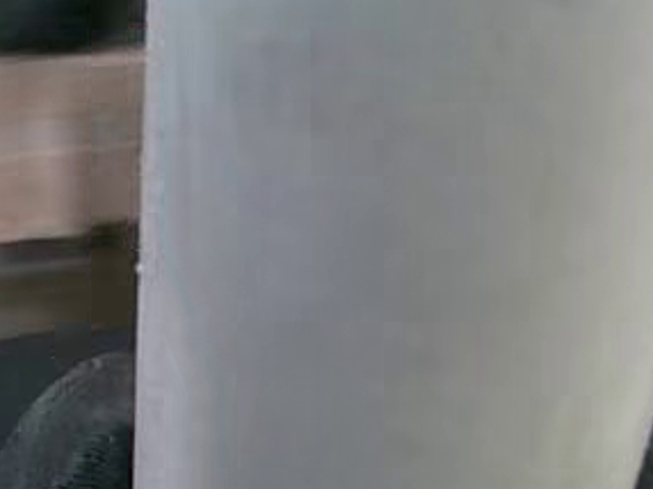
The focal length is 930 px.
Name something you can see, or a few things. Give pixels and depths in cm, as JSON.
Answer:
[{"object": "leg", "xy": [421, 197], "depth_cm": 5.2}]

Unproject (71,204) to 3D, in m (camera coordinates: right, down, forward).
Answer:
(-0.275, -0.043, 0.978)

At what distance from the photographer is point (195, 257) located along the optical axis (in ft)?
0.18

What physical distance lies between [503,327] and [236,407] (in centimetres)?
1.6

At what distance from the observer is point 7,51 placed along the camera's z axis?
35.54 inches

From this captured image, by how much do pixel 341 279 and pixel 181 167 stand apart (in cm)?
1.2

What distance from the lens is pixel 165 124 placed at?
5.7cm

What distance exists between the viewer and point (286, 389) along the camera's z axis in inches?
2.12

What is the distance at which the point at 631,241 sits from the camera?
5.5 centimetres

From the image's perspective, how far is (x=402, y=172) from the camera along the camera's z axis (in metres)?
0.05

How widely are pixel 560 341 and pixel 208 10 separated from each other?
28 mm

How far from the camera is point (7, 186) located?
0.94 meters

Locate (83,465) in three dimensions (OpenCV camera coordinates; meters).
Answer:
(-0.018, 0.016, 0.066)

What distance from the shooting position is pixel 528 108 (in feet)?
0.17
